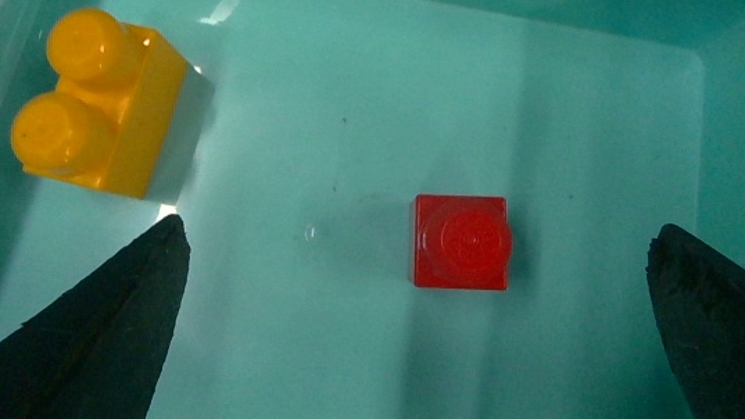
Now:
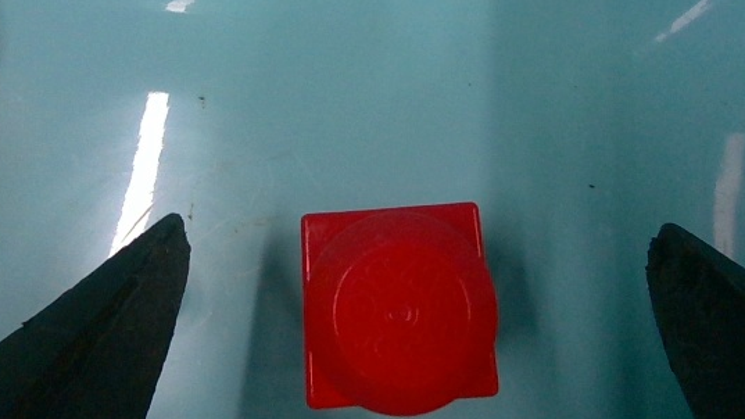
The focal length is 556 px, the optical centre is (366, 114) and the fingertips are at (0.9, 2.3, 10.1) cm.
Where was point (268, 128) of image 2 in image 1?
[382, 142]
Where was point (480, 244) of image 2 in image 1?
[506, 219]
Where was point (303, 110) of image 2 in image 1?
[403, 133]
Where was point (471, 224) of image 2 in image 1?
[502, 208]
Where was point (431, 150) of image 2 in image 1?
[478, 165]
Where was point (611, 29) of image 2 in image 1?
[594, 102]
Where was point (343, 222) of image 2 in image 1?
[441, 200]
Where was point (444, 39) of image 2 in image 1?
[491, 98]
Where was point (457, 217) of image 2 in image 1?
[495, 203]
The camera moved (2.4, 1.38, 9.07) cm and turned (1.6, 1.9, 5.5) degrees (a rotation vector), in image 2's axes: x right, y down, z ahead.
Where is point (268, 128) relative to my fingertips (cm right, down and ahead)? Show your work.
Match in image 1: (382, 142)
Lens distortion: small
Without the rotation = (382, 142) rotated by (-1.6, -1.9, -5.5) degrees = (367, 157)
Shift in x = 367 − 268 = 99 px
Pixels from centre = 367 − 366 = 1 px
Depth = (focal length × move right − pixels from centre × move ahead) ÷ shift = (556 × 2.4 − 1 × 9.07) ÷ 99 = (1334.4 − 9.07) ÷ 99 = 1325.33 ÷ 99 = 13.4 cm
Right of the camera = (x − centre x) × depth ÷ focal length = (268 − 366) × 13.4 ÷ 556 = -2.4 cm
Down from the camera = (y − centre y) × depth ÷ focal length = (128 − 114) × 13.4 ÷ 556 = 0.3 cm
Offset = (right, down, depth) − fingertips = (-2.4, 0.3, 13.4) − (0.9, 2.3, 10.1) = (-3.3, -2.0, 3.3) cm
If I closed now, would that point be between the fingertips? no
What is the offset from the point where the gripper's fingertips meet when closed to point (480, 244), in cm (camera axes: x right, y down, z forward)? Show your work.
Match in image 1: (506, 219)
Lens distortion: small
Without the rotation = (506, 219) rotated by (-1.6, -1.9, -5.5) degrees = (497, 221)
Shift in y = 221 − 244 = -23 px
Pixels from centre = 221 − 114 = 107 px
Depth = (focal length × move down − pixels from centre × move ahead) ÷ shift = (556 × 1.38 − 107 × 9.07) ÷ (-23) = (767.28 − 970.49) ÷ (-23) = -203.21 ÷ (-23) = 8.8 cm
Right of the camera = (x − centre x) × depth ÷ focal length = (480 − 366) × 8.8 ÷ 556 = 1.8 cm
Down from the camera = (y − centre y) × depth ÷ focal length = (244 − 114) × 8.8 ÷ 556 = 2.1 cm
Offset = (right, down, depth) − fingertips = (1.8, 2.1, 8.8) − (0.9, 2.3, 10.1) = (0.9, -0.2, -1.3) cm
If I closed now, would that point be between the fingertips? yes
